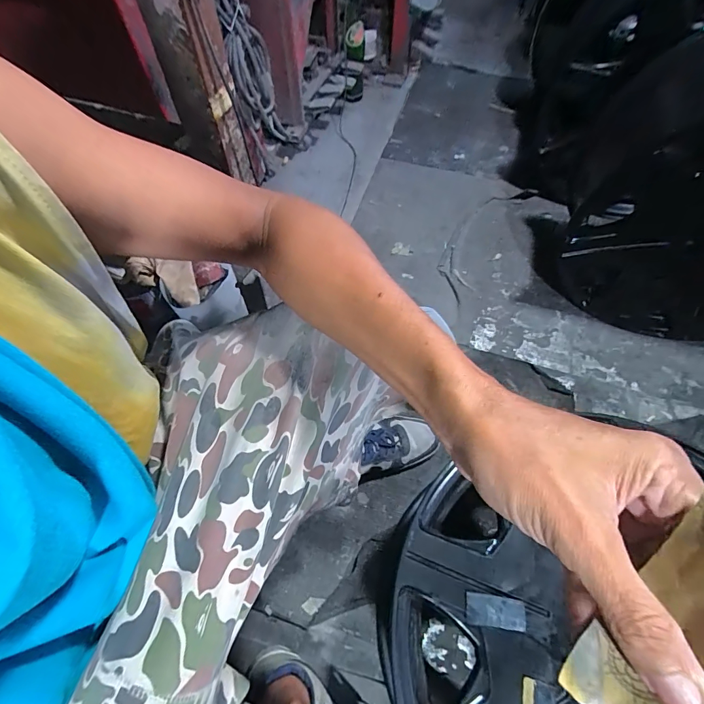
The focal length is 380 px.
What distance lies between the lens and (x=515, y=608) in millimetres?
441

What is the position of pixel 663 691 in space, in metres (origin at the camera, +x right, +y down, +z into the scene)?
(0.108, 0.118, 0.131)

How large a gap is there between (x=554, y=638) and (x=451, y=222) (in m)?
0.948

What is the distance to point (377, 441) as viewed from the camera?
68.4 centimetres

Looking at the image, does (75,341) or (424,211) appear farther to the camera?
(424,211)

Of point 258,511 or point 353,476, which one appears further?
point 353,476

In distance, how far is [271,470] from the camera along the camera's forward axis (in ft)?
0.951

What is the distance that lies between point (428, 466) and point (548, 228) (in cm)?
78.3

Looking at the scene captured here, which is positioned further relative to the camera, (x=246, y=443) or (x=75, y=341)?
(x=246, y=443)

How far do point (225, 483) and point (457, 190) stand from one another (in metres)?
1.152

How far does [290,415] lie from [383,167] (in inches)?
43.63

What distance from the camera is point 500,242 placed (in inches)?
41.19

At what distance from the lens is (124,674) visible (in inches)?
9.47

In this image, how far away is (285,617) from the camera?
2.050ft

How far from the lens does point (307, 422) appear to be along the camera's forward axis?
0.306 meters

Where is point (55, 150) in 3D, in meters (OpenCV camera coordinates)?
(-0.156, -0.106, 0.198)

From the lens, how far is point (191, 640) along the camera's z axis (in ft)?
0.816

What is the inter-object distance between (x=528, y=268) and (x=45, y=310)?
1.055 m

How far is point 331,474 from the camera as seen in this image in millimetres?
383

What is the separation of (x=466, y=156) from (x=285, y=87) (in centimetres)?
60.3

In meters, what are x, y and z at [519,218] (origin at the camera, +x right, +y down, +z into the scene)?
(0.494, -0.395, 1.111)

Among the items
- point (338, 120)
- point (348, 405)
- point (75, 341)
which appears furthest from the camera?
point (338, 120)

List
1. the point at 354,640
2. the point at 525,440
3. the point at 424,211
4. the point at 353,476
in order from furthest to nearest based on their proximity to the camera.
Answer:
1. the point at 424,211
2. the point at 354,640
3. the point at 353,476
4. the point at 525,440
